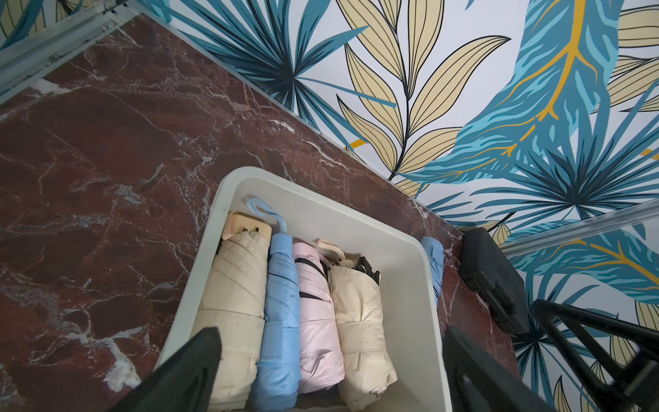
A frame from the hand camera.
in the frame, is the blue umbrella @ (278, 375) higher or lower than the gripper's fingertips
lower
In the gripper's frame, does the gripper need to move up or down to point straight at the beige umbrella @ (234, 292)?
down
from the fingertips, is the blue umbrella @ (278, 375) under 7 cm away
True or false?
false
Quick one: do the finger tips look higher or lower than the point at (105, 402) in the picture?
higher
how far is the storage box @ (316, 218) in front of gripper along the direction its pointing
around 18.7 cm
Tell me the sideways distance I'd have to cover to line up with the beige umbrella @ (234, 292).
8.8 cm left
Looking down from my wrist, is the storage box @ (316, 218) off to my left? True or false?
true
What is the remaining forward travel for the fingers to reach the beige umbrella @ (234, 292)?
around 9.5 cm
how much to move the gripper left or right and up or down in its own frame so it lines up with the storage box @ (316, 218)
1.5 cm left / 5.5 cm down
